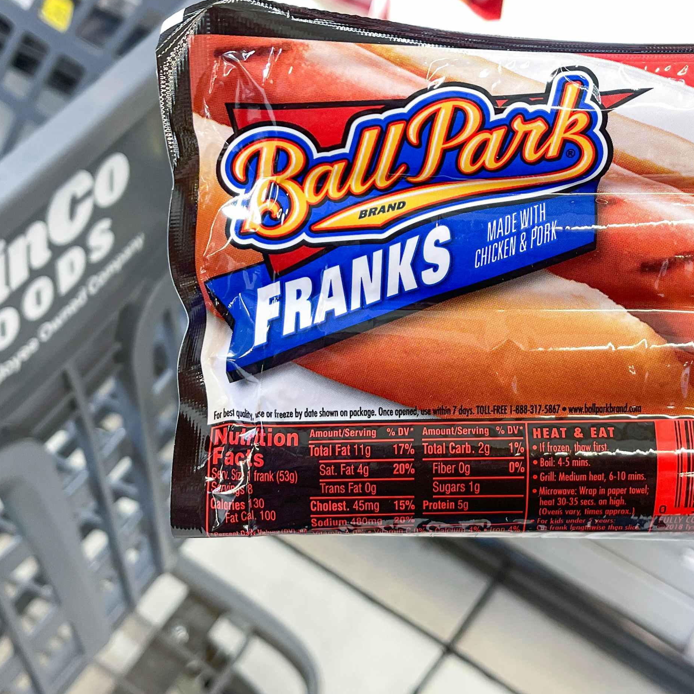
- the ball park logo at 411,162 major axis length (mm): 114
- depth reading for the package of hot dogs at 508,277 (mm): 319
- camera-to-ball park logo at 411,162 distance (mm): 311
